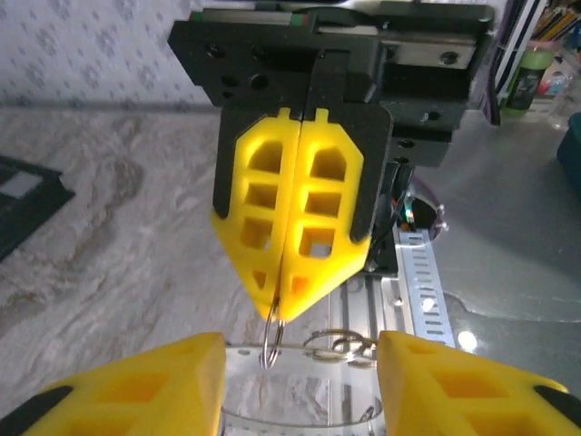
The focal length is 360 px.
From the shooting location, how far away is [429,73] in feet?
0.403

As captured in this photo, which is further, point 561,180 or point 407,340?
point 561,180

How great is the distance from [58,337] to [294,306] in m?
0.378

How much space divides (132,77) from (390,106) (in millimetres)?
723

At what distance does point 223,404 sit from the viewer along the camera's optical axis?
331 mm

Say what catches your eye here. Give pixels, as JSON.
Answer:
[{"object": "keyring", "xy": [270, 343]}]

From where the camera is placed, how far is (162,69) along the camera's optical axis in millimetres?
690

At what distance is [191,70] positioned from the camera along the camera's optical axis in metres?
0.127

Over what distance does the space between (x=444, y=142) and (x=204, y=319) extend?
32.7 cm

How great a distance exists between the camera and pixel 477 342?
370mm

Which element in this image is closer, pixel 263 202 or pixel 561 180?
pixel 263 202

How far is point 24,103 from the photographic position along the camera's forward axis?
764mm

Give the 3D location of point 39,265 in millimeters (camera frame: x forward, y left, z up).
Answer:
(436, 316, -58)

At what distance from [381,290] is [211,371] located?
1.164 ft

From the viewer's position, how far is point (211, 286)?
1.368 ft

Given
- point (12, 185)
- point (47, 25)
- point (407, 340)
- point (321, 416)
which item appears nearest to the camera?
point (407, 340)

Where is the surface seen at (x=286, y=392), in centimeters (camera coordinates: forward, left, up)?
(33.8, 0.8, -16.6)

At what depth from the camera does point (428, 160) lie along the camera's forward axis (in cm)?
15.2
